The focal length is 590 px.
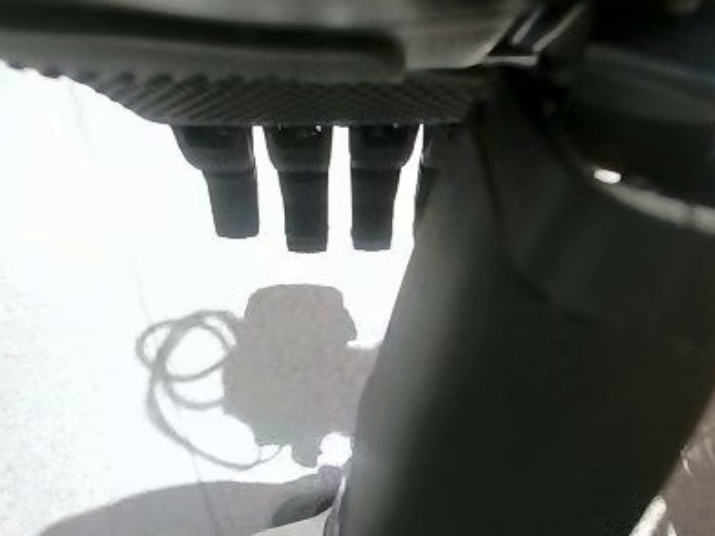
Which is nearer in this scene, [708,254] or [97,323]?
[708,254]

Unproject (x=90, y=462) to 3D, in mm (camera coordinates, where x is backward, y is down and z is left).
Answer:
(-454, 147, 202)

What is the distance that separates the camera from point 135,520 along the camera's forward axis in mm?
449

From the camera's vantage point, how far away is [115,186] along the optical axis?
51.8 centimetres

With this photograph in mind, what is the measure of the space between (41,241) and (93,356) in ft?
0.35

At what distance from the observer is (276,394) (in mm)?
493

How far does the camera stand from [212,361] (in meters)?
0.49

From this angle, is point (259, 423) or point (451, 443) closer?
point (451, 443)

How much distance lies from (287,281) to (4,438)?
0.801ft

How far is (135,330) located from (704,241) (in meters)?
0.49

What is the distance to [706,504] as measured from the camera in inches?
19.74

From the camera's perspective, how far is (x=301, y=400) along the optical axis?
0.49 metres

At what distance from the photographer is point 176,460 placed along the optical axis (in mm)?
464

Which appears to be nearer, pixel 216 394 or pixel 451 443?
pixel 451 443

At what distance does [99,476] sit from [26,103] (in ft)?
1.08

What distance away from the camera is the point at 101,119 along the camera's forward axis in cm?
53.6

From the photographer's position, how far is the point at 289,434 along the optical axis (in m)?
0.48

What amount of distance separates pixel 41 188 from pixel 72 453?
220 mm

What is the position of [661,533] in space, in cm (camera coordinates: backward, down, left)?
(-49.9, 22.0, -25.2)

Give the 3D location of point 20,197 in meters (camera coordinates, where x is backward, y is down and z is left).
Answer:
(-0.499, -0.059, 0.283)

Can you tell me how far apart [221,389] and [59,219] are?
0.20 metres
